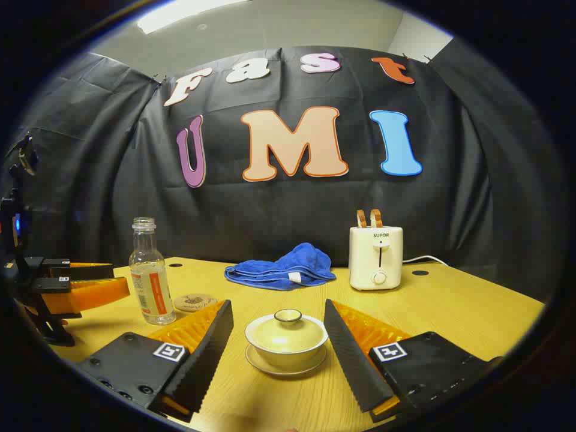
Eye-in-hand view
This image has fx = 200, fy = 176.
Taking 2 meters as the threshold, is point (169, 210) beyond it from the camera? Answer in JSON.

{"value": false}

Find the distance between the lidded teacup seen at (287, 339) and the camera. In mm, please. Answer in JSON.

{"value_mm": 148}

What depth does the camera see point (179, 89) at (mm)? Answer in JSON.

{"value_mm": 764}

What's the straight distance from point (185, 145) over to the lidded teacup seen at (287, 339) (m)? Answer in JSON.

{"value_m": 0.869}

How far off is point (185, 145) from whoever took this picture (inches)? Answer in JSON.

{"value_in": 27.9}

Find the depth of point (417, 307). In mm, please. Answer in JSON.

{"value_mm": 287}

